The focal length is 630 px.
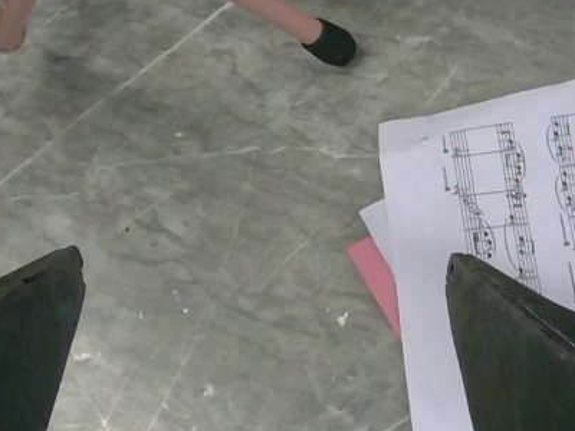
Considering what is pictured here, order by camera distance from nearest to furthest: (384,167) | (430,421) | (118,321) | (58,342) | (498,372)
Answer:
(498,372) < (58,342) < (430,421) < (384,167) < (118,321)

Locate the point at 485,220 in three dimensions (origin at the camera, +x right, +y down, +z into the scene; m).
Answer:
(0.091, 0.002, 0.287)

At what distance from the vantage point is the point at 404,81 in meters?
0.319

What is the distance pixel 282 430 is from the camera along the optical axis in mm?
292

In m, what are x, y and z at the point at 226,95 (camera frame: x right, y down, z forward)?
(-0.034, -0.066, 0.342)

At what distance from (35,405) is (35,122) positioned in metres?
0.281

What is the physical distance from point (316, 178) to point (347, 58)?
0.213 feet

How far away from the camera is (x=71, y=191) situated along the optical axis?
0.351 meters

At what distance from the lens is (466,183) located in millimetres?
292

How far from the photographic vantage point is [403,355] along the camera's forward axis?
28.4cm

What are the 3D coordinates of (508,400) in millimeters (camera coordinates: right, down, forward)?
(38, 32, 109)

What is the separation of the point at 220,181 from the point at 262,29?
91 millimetres

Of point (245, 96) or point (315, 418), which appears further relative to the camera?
point (245, 96)

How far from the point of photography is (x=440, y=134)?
303 millimetres

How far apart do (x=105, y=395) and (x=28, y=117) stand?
0.172 metres

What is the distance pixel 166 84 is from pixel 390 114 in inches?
5.09

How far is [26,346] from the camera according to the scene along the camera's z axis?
119 mm

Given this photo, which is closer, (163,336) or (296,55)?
(163,336)

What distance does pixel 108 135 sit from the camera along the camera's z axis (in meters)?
0.354

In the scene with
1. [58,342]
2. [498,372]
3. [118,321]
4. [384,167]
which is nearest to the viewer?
[498,372]

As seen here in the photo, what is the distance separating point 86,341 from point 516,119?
9.54 inches

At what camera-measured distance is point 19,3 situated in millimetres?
287

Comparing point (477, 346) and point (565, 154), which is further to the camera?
point (565, 154)
